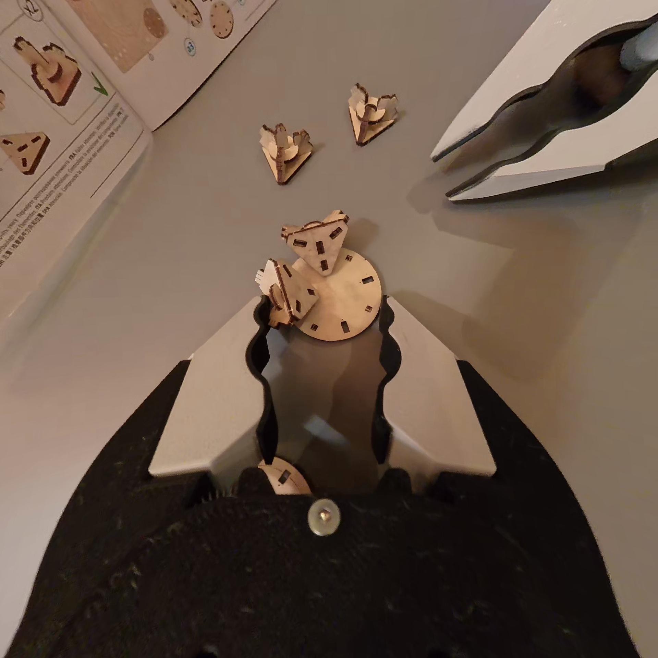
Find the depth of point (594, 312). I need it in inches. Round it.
6 in
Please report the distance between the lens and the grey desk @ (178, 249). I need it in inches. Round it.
6 in
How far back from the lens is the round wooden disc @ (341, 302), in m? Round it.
0.15 m
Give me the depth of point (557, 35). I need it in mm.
109 mm
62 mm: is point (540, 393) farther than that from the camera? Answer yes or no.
yes
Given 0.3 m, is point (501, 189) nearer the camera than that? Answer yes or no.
yes
